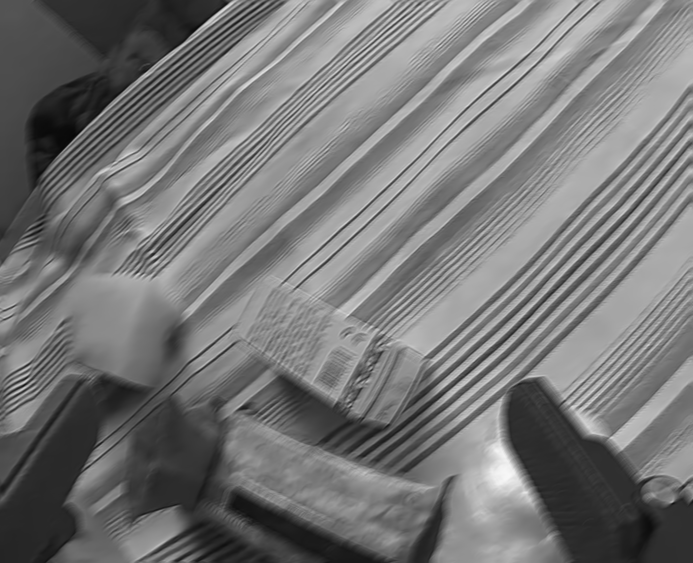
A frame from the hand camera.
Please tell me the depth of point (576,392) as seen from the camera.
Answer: 6.4 inches
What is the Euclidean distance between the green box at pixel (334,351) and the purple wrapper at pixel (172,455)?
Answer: 3.0 inches
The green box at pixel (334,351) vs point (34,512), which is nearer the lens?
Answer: point (34,512)
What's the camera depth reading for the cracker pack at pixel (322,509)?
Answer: 6.7 inches
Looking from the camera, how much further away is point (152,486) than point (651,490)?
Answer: 4.2 inches
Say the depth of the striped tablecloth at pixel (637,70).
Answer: 7.5 inches
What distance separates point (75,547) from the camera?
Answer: 7.9 inches
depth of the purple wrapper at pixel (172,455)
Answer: 7.3 inches
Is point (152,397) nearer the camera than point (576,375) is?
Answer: nope
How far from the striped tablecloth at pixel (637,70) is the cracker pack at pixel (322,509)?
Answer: 8.9 inches
